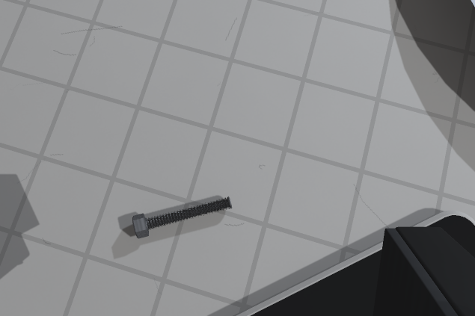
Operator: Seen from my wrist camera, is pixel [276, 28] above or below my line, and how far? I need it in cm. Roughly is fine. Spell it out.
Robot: two centimetres up
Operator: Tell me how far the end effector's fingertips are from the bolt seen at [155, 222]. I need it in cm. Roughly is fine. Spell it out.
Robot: eleven centimetres
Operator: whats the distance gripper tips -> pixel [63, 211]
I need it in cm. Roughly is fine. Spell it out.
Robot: twelve centimetres
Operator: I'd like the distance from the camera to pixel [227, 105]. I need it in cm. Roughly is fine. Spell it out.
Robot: twenty-one centimetres
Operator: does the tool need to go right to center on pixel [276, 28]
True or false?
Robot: true
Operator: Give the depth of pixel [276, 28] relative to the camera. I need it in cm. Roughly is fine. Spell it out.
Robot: twenty-two centimetres
